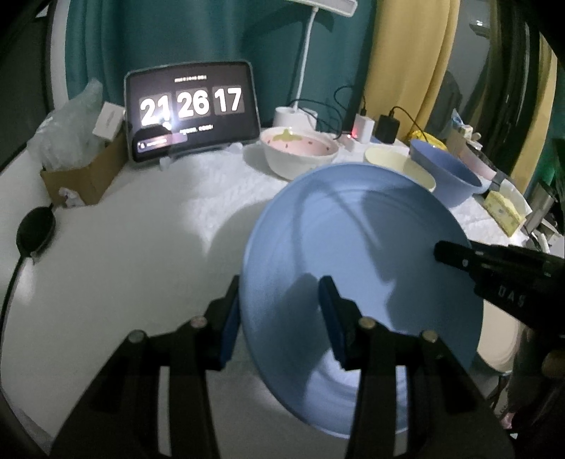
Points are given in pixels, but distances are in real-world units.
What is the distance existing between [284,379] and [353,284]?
7.6cm

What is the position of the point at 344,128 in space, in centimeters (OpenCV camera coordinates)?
(16.4, -25.7, 50.3)

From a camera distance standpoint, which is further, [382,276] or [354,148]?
[354,148]

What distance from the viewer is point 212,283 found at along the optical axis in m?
0.186

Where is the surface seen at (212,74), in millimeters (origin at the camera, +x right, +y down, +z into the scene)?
(-128, -285, 315)

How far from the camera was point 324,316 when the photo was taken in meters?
0.101

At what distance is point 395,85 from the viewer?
1.270 feet

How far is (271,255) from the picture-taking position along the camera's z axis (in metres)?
0.125

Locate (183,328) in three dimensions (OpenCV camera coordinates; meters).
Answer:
(-0.037, 0.039, 0.071)

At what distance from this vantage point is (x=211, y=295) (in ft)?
0.579

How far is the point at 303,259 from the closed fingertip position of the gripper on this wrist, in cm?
2.2

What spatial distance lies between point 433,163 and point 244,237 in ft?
0.976

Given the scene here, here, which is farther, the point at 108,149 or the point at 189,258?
the point at 108,149

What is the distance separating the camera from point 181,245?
211mm

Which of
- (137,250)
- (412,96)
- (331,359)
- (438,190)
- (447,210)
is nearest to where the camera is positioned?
(331,359)

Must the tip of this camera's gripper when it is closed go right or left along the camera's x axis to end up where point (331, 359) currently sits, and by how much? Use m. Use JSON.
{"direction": "right", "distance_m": 0.028}

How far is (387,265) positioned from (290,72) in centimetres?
42.2

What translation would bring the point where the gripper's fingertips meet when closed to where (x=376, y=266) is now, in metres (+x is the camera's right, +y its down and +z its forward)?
(0.068, -0.008, 0.013)

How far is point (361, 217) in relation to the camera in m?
0.160

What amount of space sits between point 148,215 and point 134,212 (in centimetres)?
2.5

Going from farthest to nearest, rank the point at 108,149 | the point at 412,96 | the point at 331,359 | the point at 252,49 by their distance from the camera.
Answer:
the point at 412,96 > the point at 252,49 > the point at 108,149 > the point at 331,359

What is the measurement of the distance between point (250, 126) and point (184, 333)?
1.280ft

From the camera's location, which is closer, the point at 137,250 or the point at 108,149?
the point at 137,250

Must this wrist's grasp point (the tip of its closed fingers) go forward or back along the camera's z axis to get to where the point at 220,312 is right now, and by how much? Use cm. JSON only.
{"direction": "back", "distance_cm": 4.5}

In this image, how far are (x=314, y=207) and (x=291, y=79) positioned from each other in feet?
1.233

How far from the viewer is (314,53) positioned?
1.117 feet

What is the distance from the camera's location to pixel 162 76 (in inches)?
10.59
